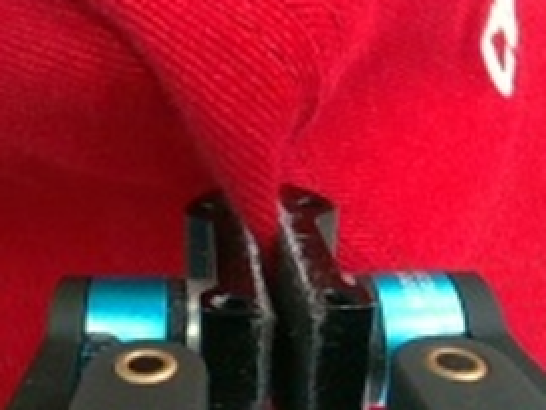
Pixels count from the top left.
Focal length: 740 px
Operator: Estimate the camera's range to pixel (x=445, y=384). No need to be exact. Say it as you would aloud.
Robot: Seven centimetres.
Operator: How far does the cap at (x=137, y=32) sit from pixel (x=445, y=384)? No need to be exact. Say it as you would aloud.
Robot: Six centimetres.
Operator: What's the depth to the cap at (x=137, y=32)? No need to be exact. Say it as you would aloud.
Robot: Nine centimetres.
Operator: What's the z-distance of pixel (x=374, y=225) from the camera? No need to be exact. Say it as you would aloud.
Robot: Fourteen centimetres.
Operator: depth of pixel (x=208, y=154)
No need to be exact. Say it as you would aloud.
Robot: Ten centimetres.
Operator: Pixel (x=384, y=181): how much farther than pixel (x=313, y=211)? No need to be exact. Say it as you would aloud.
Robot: Four centimetres.
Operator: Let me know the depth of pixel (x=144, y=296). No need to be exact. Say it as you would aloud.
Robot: Nine centimetres.
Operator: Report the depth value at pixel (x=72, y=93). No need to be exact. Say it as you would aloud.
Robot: Ten centimetres.
